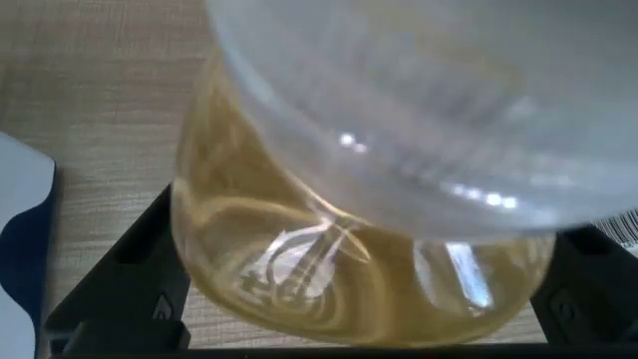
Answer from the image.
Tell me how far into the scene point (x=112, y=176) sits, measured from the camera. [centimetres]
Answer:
20.3 cm
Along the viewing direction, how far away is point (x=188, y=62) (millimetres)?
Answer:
244 mm
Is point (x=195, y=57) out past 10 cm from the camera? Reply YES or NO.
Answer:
YES
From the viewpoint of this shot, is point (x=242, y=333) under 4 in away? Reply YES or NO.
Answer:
NO
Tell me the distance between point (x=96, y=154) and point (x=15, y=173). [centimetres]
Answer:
4.0 cm
